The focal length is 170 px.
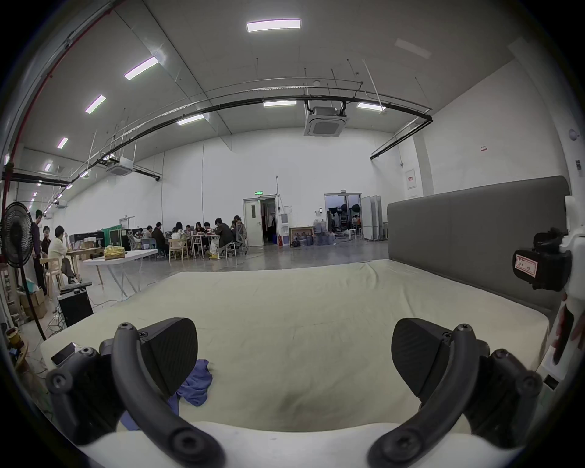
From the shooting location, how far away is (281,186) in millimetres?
7107

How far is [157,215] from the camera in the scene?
6.833 metres

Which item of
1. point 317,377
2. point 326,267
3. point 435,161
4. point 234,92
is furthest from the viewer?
point 435,161

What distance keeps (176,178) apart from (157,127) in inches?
172.20

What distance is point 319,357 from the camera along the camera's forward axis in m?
0.404

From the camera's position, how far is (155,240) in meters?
4.425

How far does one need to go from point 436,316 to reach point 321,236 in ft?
19.983

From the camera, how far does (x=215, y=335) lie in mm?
515

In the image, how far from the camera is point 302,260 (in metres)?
4.246

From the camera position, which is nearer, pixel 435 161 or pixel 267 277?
pixel 267 277

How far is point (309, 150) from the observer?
704.6 cm

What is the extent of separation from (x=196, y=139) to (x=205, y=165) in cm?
147.0

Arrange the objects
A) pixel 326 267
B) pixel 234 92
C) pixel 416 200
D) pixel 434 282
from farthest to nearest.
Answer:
pixel 234 92 → pixel 326 267 → pixel 416 200 → pixel 434 282

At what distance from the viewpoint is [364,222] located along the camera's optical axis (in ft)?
22.890

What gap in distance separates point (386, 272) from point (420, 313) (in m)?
0.577

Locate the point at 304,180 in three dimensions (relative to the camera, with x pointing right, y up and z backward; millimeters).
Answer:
(513, 2307, -7123)

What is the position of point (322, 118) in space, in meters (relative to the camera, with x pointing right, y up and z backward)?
(0.696, 2.735, -3.484)

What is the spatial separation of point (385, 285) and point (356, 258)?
10.820 ft

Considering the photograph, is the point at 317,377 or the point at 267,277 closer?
the point at 317,377

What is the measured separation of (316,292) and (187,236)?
5301mm

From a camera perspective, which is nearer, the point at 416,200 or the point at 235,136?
the point at 416,200

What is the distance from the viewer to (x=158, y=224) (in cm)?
468.5

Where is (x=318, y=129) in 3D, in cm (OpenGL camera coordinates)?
(65.9, 272.1, -393.0)
